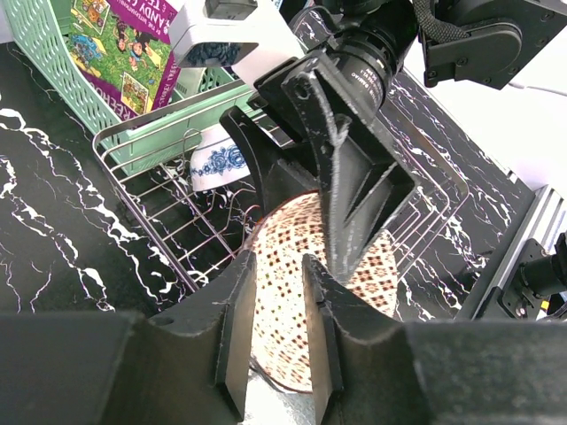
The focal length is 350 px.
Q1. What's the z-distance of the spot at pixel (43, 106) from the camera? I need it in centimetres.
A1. 44 centimetres

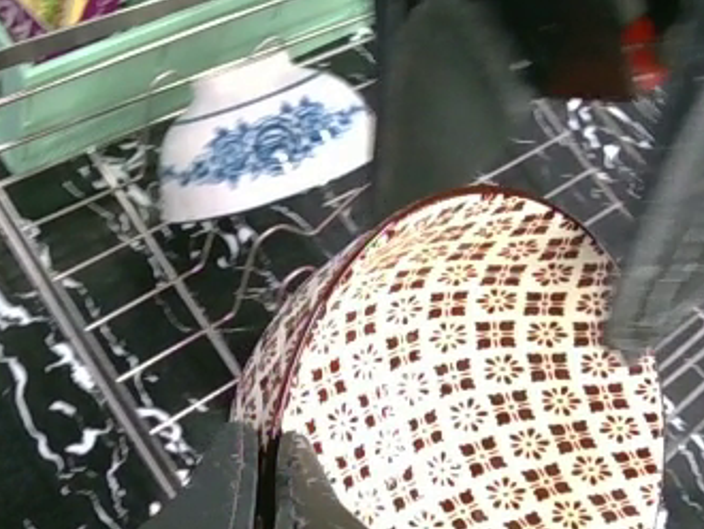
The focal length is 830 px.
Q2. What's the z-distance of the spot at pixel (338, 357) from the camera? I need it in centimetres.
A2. 18 centimetres

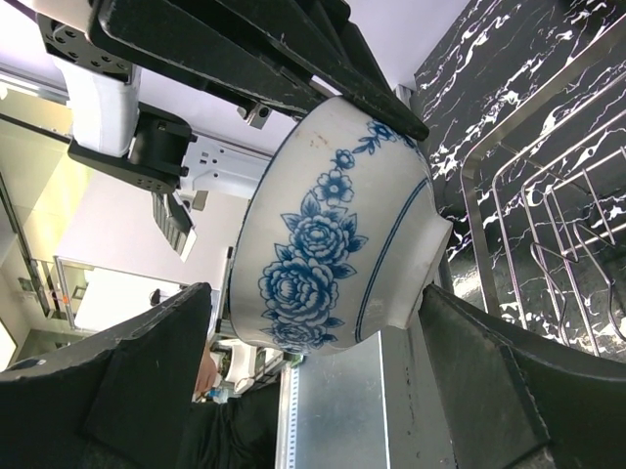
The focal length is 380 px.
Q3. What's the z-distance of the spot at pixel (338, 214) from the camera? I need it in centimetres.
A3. 12 centimetres

